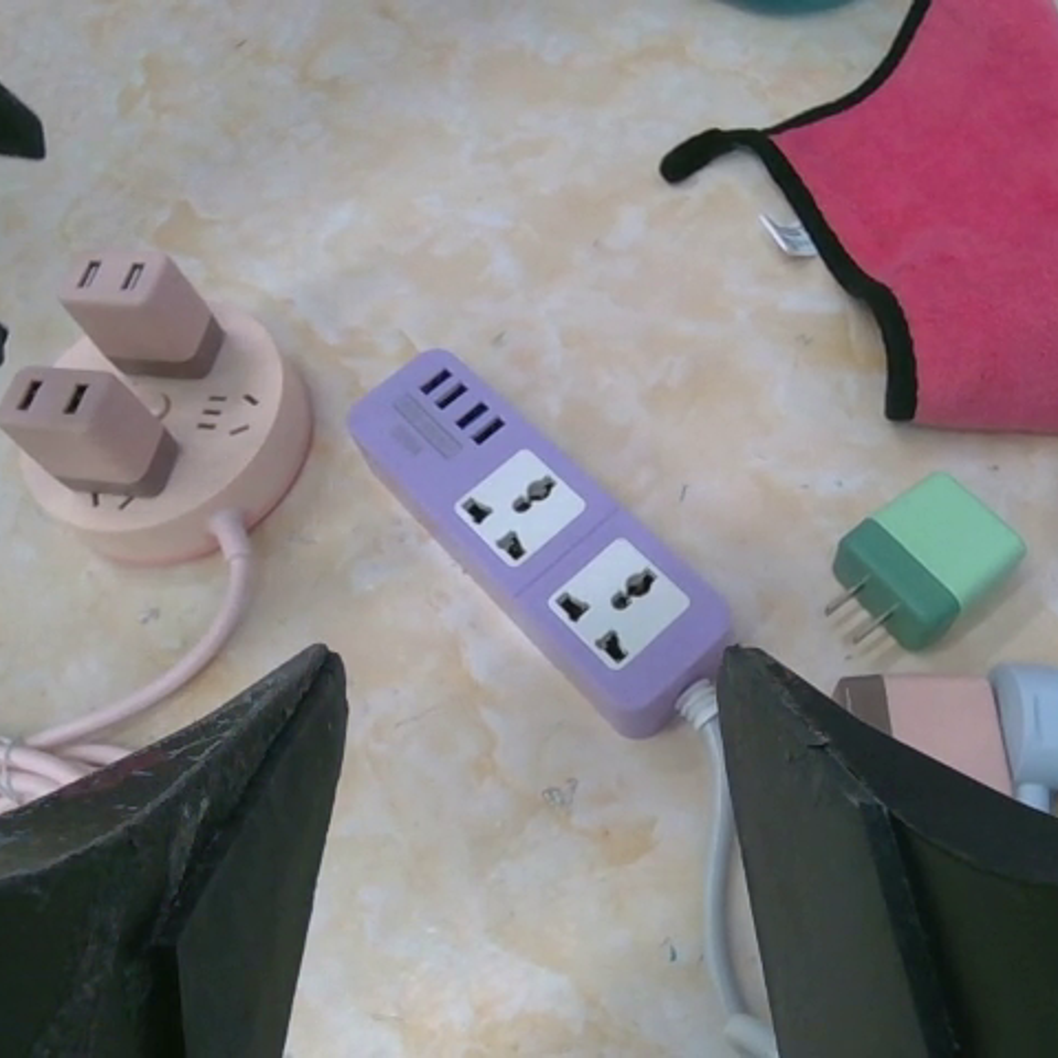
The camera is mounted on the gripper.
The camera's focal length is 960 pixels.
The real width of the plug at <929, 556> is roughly 5.1 cm.
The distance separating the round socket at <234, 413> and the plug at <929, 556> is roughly 25.7 cm.
